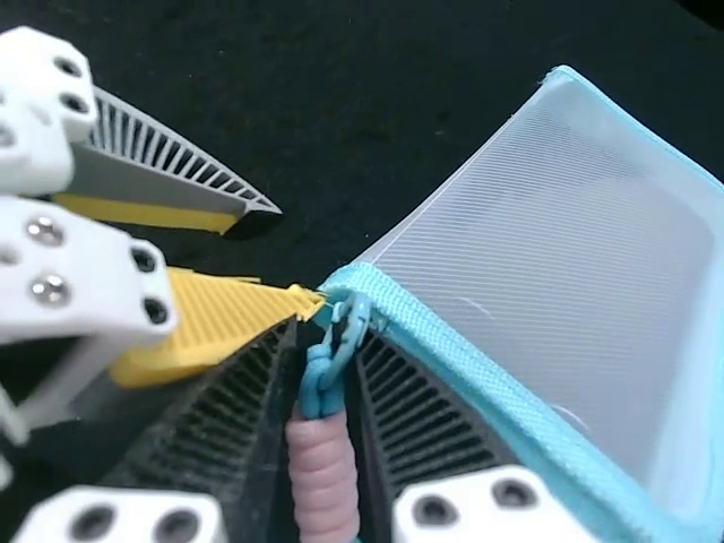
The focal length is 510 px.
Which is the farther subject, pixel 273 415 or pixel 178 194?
pixel 178 194

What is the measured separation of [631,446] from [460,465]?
6.75 inches

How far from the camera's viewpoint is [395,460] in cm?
8.5

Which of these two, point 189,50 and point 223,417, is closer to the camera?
point 223,417

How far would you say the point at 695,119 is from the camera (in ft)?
1.102

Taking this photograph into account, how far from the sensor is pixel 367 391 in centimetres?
10.0

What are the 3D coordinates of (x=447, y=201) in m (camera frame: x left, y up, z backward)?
(-0.048, 0.034, -0.268)

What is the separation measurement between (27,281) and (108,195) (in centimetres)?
5.1

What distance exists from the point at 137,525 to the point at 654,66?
1.362ft

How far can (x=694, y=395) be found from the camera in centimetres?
23.5

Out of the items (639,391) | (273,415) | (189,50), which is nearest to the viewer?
(273,415)

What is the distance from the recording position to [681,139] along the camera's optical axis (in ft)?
1.062

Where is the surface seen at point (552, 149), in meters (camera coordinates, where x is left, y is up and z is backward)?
(-0.115, 0.068, -0.299)

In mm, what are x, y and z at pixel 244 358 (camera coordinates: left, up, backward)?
(23, -19, -108)

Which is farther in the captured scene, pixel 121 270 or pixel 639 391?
pixel 639 391

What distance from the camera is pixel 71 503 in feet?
0.230

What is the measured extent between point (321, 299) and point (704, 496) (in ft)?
0.615

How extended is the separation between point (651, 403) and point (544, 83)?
0.677 feet

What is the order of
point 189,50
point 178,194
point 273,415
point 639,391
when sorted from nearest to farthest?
1. point 273,415
2. point 178,194
3. point 639,391
4. point 189,50

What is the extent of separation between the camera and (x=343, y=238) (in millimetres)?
246

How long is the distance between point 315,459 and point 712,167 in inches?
12.55

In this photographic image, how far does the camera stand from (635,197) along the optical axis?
296mm

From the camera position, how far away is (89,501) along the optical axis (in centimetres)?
7.0
